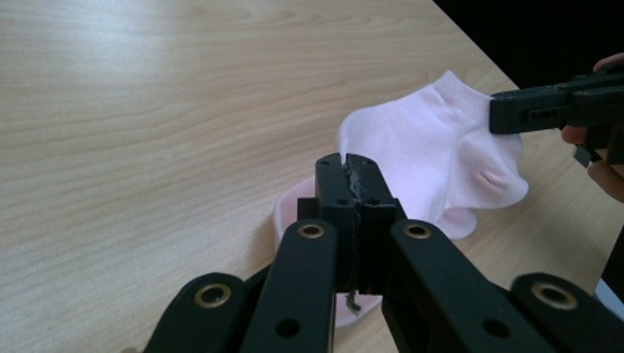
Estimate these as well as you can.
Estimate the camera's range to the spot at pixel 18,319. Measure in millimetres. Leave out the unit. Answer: 111
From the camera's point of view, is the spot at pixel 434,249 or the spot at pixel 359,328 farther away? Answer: spot at pixel 359,328
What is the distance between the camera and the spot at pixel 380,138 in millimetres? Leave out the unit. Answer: 167
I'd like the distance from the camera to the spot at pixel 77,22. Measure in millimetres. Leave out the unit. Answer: 193
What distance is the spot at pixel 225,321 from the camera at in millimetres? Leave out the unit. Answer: 53
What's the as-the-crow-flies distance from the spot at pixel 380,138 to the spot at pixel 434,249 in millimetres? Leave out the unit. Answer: 106
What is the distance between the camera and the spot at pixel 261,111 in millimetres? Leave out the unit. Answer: 218
